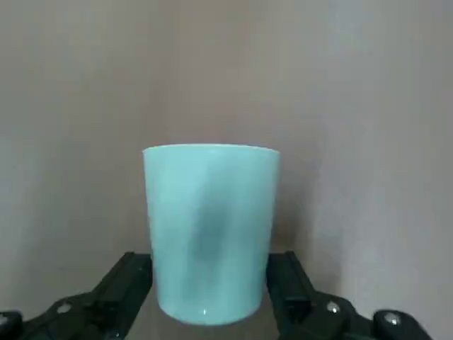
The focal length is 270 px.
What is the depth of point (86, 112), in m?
0.216
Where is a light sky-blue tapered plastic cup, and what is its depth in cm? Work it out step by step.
Location: (211, 191)
Endpoints: (210, 144), (210, 324)
Span in the image = 324 - 144 = 180 px
Real span: about 8.2 cm
Depth = focal length * real span / span in the image = 270 * 8.2 / 180 = 12.3 cm
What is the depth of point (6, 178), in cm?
21.8
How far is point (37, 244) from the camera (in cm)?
20.3
